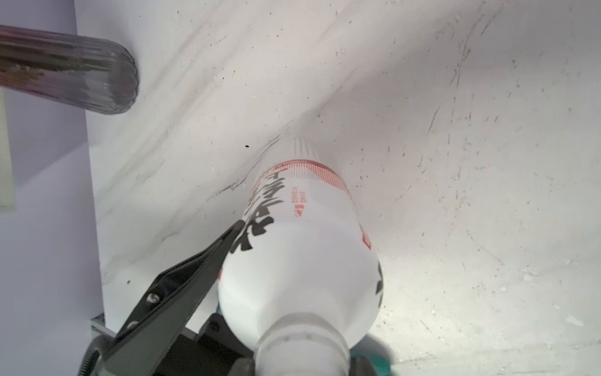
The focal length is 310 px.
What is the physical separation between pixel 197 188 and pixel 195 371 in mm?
286

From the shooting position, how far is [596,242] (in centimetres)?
20.2

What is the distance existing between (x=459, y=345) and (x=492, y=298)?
0.05 meters

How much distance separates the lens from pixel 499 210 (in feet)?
0.76

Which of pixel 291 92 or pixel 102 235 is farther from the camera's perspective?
pixel 102 235

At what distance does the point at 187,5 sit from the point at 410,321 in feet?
1.41

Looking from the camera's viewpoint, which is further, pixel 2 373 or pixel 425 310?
pixel 2 373

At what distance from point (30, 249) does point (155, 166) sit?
0.31 meters

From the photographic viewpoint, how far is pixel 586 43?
7.88 inches

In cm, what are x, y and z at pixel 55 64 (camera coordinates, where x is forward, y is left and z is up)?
(39.6, 31.3, 14.6)

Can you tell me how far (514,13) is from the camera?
219 mm

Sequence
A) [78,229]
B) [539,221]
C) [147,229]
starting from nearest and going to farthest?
[539,221] < [147,229] < [78,229]

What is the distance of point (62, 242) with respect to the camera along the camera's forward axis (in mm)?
582

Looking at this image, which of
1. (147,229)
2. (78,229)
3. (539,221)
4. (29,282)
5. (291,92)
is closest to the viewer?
(539,221)

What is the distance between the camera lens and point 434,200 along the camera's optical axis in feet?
0.84

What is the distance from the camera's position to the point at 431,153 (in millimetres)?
254

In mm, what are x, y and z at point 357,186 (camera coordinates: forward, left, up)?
(290, -54, 1)

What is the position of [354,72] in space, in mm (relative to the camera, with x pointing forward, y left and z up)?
(285, -50, 99)

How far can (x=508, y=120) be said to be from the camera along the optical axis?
22.4cm

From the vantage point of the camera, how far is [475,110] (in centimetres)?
23.5

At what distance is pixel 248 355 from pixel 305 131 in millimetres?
203

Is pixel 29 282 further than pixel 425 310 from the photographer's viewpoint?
Yes

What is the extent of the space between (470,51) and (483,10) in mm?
26
